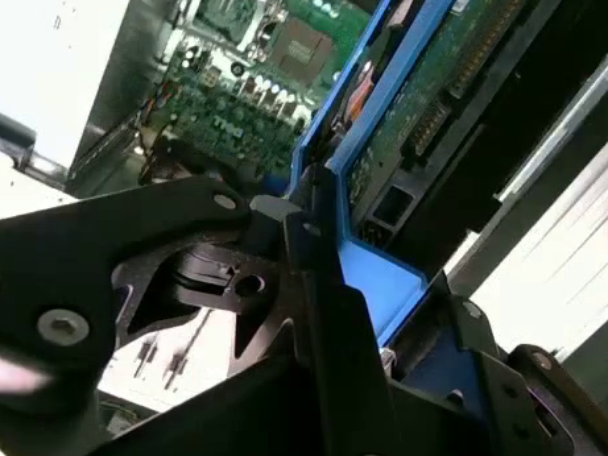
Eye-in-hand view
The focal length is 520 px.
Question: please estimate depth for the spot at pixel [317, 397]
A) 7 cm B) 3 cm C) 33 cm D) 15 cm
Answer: A

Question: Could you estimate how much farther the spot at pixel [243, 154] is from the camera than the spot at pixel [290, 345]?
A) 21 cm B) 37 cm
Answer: B

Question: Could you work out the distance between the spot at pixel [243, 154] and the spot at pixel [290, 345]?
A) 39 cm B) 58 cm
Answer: A

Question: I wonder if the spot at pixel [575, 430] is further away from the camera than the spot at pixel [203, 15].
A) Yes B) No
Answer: B

